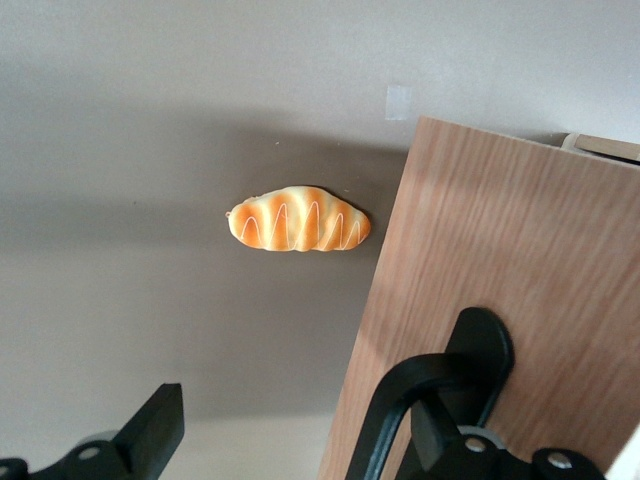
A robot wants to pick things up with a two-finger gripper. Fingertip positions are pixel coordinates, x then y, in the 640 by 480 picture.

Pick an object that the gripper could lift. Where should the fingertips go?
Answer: [[297, 252], [307, 173]]

